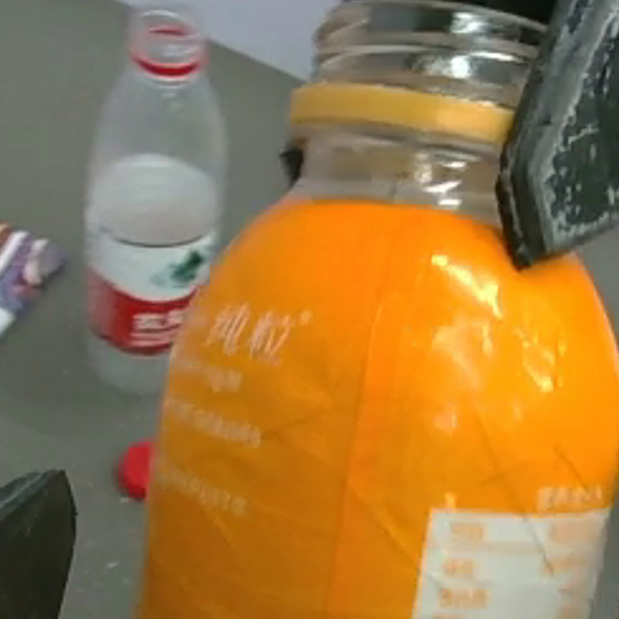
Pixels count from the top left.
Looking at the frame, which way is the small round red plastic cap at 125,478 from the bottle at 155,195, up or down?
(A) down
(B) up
A
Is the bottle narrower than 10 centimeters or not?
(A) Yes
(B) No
A
